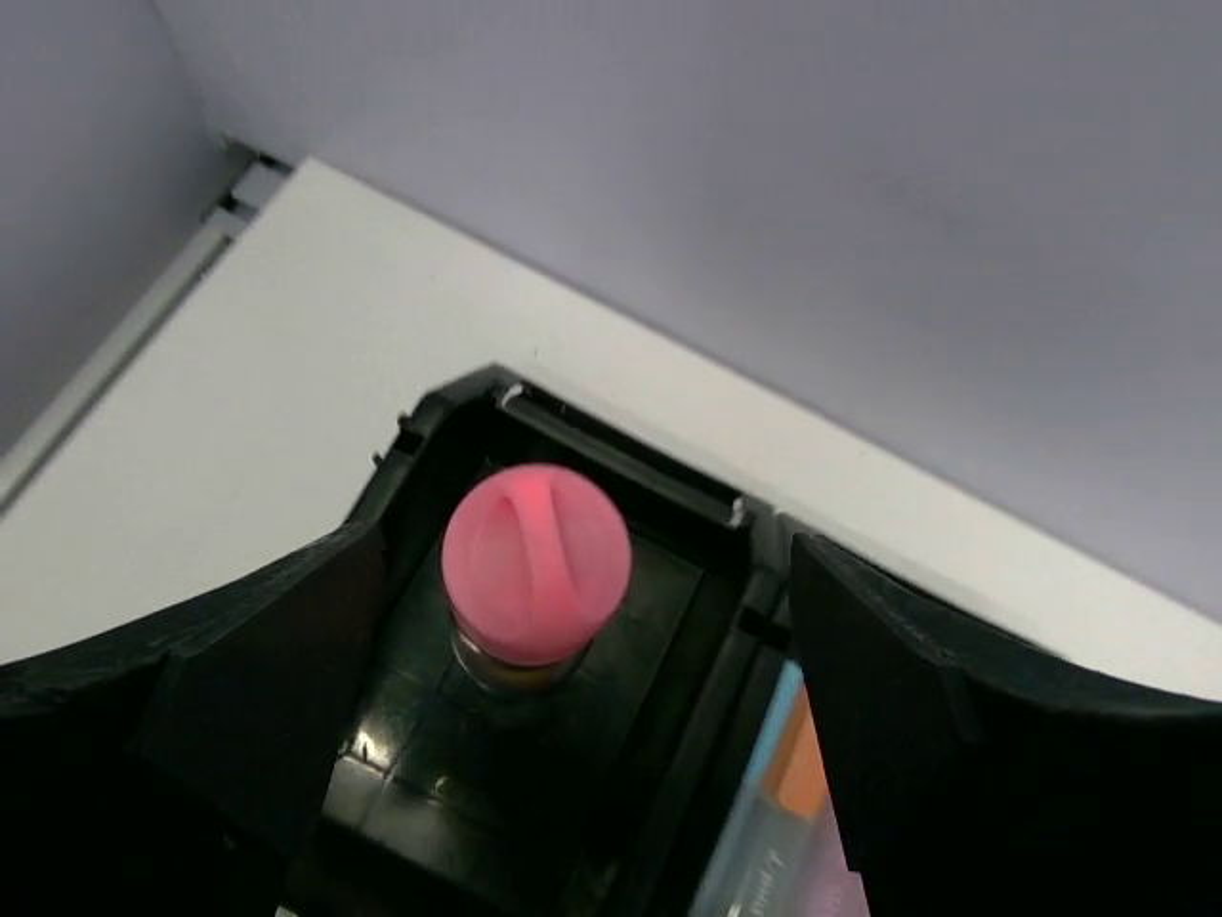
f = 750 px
Query: Set the gripper width for the stubby pink-capped tube near (x=537, y=553): how wide is it, in cm? Roughly is fine.
Result: 4 cm
Query: How far from the camera would you say the stubby pink-capped tube near (x=537, y=553) is, in cm? Roughly is fine.
Result: 16 cm
